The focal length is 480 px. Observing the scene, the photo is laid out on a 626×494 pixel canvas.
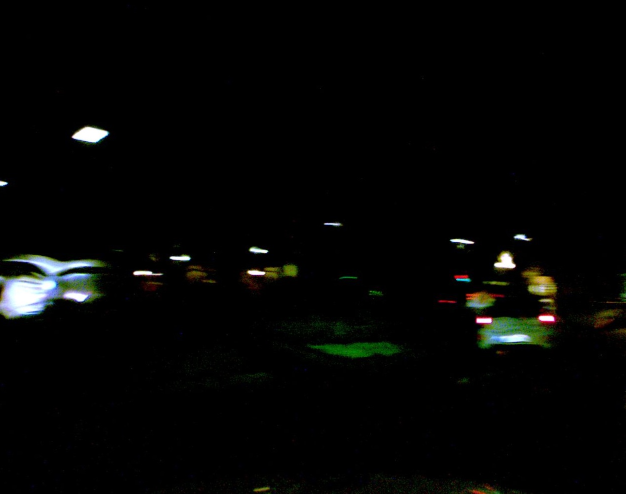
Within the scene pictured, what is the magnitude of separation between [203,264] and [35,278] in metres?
40.2

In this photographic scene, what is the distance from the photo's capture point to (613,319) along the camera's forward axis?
2325 centimetres

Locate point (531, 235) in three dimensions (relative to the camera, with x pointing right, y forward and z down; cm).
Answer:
(1736, 3849, -89)

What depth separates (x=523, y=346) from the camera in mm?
10387

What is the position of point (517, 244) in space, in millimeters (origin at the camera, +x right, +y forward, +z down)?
(16638, 39405, -178)

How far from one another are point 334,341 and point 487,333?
3.69 m

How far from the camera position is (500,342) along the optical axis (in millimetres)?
10693

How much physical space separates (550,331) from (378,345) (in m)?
3.69

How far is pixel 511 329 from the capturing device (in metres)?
10.6

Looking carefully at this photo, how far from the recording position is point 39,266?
21.3 meters

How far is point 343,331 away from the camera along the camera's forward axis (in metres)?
12.6

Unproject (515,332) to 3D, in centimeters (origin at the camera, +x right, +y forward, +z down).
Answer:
(450, 1056, 189)

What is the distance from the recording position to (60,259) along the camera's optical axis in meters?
22.0

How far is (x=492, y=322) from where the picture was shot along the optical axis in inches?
430

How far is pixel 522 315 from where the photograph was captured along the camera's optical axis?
1057cm
